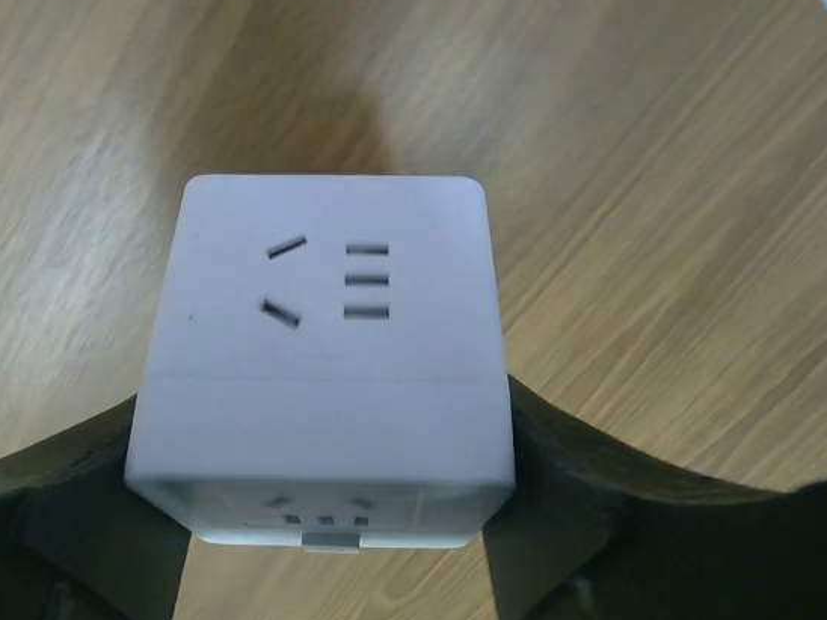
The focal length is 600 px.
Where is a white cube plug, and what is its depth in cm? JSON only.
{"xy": [323, 406], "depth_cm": 9.3}
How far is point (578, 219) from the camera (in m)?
0.182
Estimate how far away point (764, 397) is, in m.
0.232
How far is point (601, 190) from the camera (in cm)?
17.8
